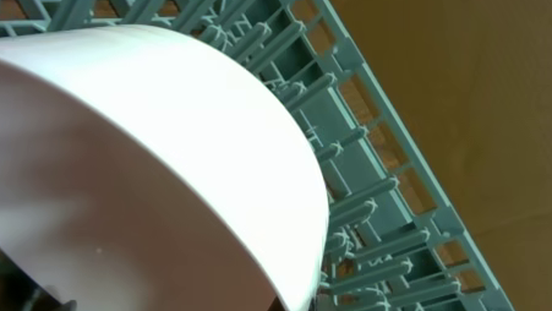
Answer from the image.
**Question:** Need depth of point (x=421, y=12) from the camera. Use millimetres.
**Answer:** 510 millimetres

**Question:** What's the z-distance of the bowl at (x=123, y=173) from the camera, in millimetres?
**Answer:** 141 millimetres

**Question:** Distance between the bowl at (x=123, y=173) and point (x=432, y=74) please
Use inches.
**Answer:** 18.7 inches

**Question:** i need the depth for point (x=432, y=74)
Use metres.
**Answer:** 0.519 metres

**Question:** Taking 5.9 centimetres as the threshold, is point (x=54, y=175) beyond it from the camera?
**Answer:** Yes

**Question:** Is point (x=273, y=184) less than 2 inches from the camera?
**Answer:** No

